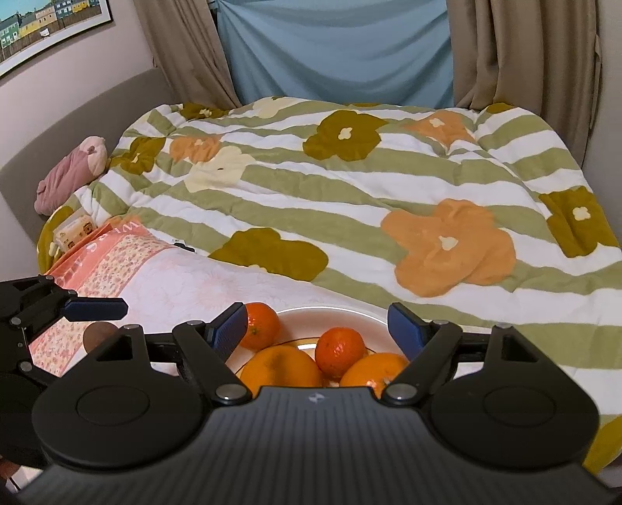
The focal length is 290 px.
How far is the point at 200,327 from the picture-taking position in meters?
0.096

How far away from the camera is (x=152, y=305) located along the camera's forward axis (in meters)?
0.304

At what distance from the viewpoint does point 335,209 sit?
635 millimetres

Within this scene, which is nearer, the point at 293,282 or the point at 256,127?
the point at 293,282

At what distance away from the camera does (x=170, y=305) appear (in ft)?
0.981

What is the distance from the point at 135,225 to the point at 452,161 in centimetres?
71.5

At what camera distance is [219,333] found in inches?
3.93

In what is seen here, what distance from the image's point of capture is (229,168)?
0.859 m

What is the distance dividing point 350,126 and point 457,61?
53.8cm

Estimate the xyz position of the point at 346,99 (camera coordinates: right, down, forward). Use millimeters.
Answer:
(158, -680, 1297)

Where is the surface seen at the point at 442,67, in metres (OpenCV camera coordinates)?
(0.561, -0.752, 1.020)

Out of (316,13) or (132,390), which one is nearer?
(132,390)

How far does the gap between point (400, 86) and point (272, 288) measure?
121.5 centimetres

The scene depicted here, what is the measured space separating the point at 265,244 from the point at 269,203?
0.144 metres

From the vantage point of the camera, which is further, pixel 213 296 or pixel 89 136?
pixel 89 136

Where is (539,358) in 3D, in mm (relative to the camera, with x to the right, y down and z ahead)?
(66, 35, 60)

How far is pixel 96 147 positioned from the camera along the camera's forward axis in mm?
867

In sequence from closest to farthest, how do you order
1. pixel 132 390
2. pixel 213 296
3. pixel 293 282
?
1. pixel 132 390
2. pixel 213 296
3. pixel 293 282

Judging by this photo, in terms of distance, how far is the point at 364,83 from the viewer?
1.212 m

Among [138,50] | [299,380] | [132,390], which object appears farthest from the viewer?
[138,50]

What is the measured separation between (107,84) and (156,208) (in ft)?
3.054

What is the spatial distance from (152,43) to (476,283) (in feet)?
6.129

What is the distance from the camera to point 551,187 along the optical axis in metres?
0.566
